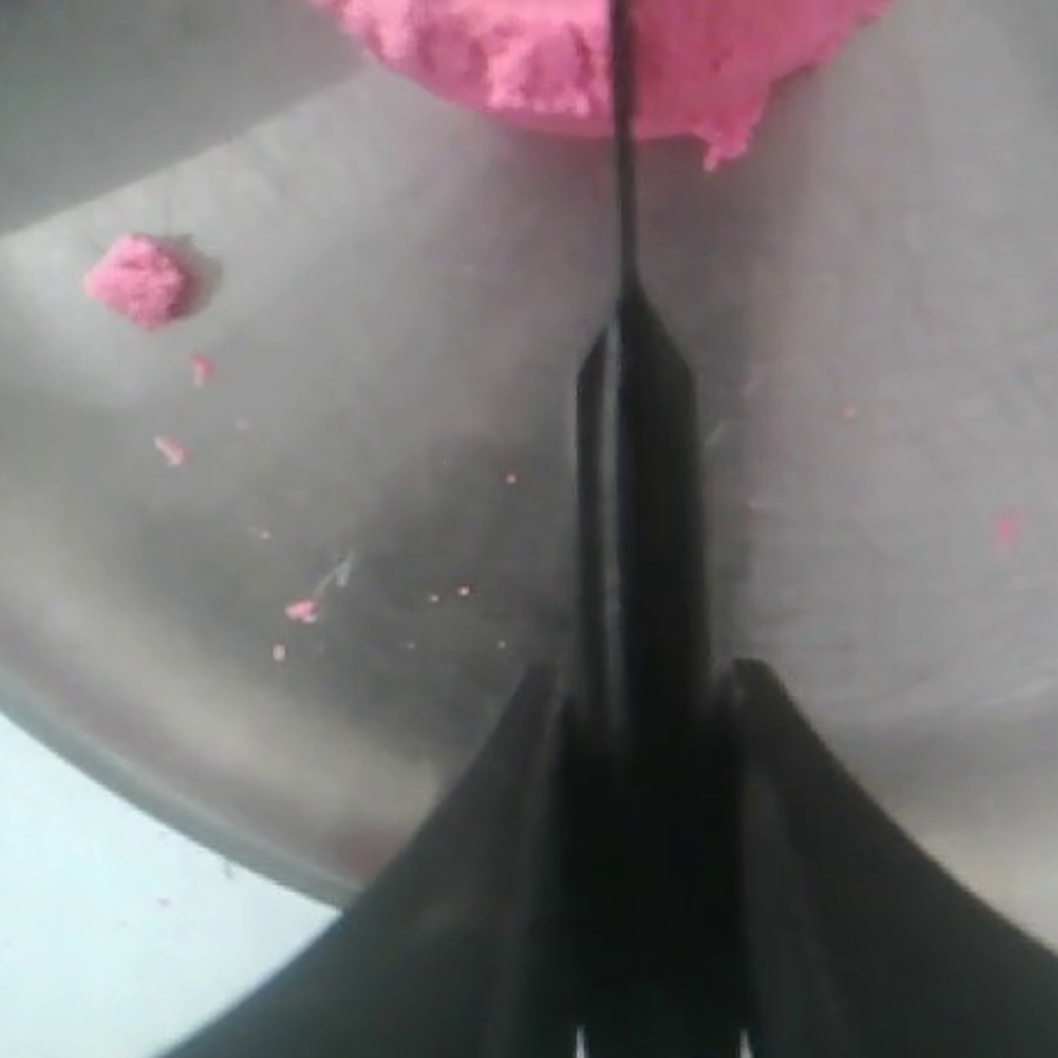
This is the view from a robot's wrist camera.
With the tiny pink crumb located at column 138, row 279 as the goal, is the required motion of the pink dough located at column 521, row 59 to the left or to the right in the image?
left
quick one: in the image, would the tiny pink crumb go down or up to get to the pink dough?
up
